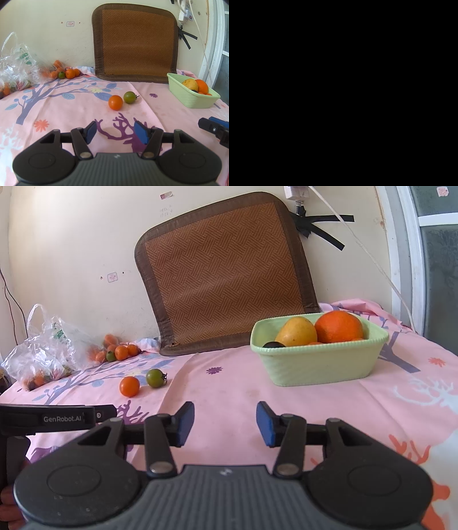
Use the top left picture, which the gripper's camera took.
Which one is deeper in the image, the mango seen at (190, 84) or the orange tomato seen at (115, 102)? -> the mango
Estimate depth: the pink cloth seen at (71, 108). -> about 8.2 inches
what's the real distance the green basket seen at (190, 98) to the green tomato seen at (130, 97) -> about 6.5 inches
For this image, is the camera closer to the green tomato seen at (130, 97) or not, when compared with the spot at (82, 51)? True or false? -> true
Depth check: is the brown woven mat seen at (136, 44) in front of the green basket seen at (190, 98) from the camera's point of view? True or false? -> false
